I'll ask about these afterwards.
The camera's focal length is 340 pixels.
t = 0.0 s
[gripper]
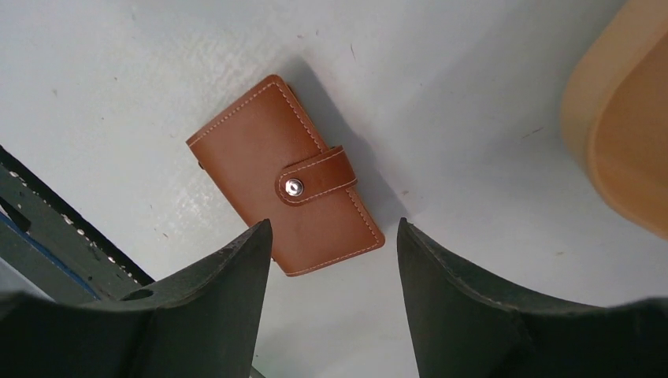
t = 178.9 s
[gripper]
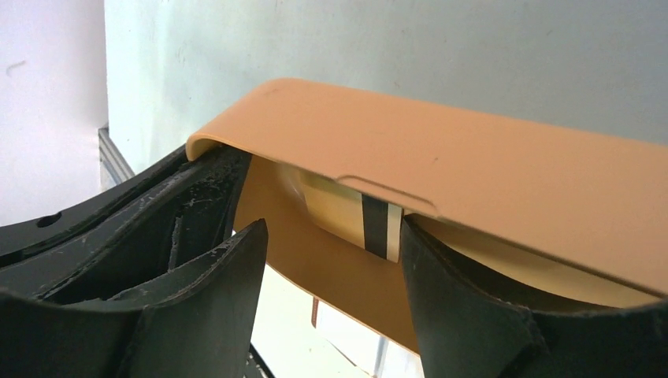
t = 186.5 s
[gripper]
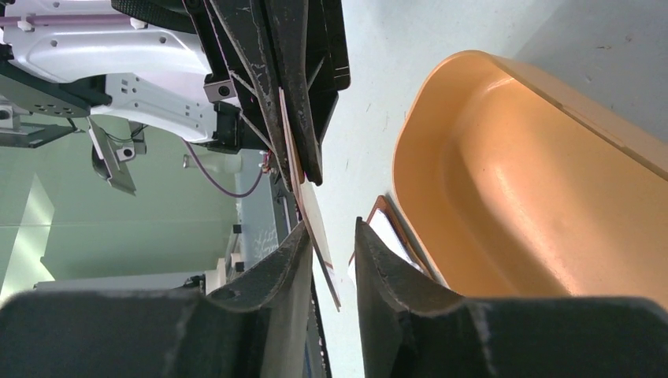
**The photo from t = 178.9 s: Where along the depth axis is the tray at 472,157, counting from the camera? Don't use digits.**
Four inches.

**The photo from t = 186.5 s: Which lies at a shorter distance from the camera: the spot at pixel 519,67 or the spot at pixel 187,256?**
The spot at pixel 519,67.

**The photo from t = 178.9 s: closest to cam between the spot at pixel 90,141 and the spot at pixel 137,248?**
The spot at pixel 137,248.

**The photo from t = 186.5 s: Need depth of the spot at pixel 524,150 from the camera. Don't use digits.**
Seven inches.

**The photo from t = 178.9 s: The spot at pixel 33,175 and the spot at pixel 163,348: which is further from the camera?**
The spot at pixel 33,175.

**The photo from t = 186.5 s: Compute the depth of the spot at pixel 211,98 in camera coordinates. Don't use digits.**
Seven inches.

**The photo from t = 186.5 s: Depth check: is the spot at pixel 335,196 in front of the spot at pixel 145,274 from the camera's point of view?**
Yes.

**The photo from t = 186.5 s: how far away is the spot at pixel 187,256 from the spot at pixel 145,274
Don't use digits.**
Eleven inches.

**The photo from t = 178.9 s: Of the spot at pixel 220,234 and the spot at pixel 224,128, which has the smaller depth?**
The spot at pixel 224,128.

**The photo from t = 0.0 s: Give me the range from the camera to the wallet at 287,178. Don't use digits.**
Seven inches.

